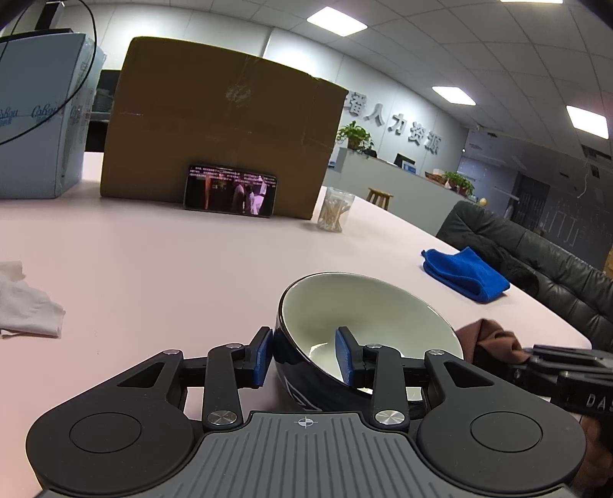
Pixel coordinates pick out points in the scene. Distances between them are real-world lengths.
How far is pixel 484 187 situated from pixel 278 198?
6.687 m

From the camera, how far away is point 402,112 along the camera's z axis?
15.067 feet

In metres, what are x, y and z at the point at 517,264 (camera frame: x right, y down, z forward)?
(1.245, 0.000, 1.374)

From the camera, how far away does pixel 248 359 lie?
9.6cm

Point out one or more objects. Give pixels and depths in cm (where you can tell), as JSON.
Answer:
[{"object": "pink table", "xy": [172, 268], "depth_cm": 26.1}, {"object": "blue towel", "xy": [466, 274]}, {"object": "bowl", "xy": [368, 307], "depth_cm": 19.4}]

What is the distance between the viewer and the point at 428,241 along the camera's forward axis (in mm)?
798

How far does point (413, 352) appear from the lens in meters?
0.171

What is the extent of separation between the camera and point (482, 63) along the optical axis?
2301 mm

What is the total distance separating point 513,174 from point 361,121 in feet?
12.754

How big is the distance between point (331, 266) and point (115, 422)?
0.346 metres

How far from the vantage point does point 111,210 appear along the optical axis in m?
0.352

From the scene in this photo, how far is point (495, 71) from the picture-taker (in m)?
2.301

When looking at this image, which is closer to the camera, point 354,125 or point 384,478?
point 384,478

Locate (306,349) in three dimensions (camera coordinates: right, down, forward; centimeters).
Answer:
(-0.1, 5.3, 17.3)

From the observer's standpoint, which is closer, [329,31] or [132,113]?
[132,113]

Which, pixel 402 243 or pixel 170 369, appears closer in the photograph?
pixel 170 369

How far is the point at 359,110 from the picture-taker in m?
4.285

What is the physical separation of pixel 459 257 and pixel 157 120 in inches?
25.78
